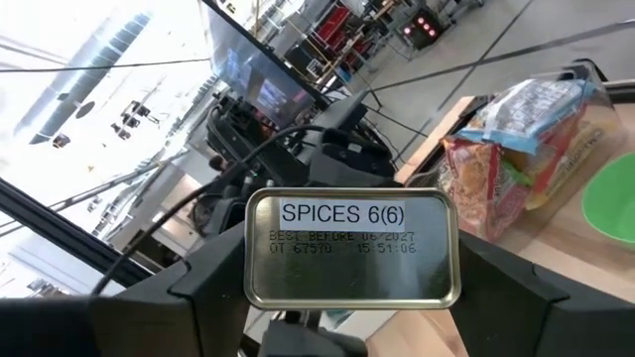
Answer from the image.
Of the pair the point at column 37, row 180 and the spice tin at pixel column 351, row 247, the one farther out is the point at column 37, row 180.
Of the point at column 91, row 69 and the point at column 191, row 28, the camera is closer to the point at column 91, row 69.
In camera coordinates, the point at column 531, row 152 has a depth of 1.2 feet.
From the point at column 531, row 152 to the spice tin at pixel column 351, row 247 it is 1.2 feet.
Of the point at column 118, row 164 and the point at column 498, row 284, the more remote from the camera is the point at column 118, row 164.
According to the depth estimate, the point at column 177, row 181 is 13.7 feet from the camera.
